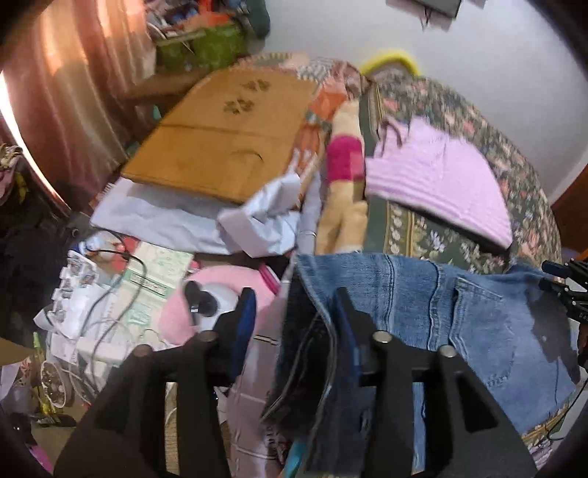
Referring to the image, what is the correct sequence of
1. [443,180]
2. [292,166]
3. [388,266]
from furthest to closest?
[292,166], [443,180], [388,266]

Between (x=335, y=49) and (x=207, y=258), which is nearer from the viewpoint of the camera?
(x=207, y=258)

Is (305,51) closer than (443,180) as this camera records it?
No

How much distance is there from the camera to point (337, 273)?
0.12m

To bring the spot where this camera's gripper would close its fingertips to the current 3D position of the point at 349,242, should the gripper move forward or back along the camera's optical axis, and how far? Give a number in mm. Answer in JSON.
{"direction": "forward", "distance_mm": 96}

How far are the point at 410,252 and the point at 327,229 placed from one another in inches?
4.60

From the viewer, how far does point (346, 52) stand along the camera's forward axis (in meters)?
1.06

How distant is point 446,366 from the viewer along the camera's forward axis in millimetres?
55

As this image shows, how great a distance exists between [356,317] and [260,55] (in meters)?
1.08

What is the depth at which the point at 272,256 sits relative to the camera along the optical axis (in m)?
0.35

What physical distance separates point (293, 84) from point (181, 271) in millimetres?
576

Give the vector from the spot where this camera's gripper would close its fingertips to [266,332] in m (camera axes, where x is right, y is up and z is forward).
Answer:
(-0.035, -0.085, 0.137)

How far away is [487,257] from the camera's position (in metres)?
0.26

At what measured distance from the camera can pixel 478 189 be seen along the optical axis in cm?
28.9

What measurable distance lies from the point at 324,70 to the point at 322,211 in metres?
0.72

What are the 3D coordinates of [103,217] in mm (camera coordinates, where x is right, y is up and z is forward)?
(-457, 46, 394)

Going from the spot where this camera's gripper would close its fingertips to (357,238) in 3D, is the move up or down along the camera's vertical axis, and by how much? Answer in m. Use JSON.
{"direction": "up", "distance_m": 0.034}

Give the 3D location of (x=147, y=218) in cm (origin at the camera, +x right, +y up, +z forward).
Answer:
(-30.7, 3.8, 39.8)

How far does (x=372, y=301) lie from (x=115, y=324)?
42.7 cm

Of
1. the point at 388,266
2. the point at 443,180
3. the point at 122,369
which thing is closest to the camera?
the point at 122,369

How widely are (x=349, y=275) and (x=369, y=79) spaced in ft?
3.08

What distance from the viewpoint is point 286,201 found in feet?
1.12

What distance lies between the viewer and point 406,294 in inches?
5.02

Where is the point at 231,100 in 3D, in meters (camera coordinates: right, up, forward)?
(-0.160, 0.344, 0.479)

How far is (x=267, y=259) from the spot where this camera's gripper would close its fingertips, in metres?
0.23

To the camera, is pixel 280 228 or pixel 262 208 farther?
pixel 280 228

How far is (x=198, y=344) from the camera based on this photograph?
65 millimetres
